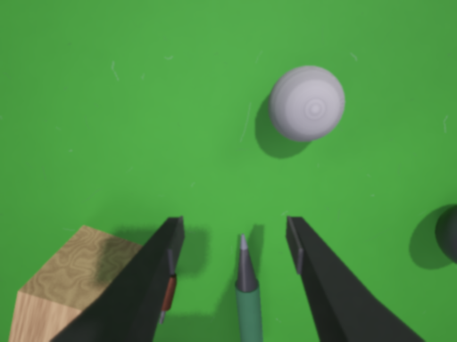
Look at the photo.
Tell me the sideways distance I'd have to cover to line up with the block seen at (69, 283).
9.2 cm left
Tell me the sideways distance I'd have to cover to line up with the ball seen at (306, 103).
3.3 cm right
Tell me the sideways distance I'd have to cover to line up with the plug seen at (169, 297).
4.9 cm left
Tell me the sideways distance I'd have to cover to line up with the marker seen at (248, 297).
1.1 cm right
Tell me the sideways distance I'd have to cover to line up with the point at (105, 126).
8.2 cm left
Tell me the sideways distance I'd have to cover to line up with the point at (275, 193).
2.8 cm right
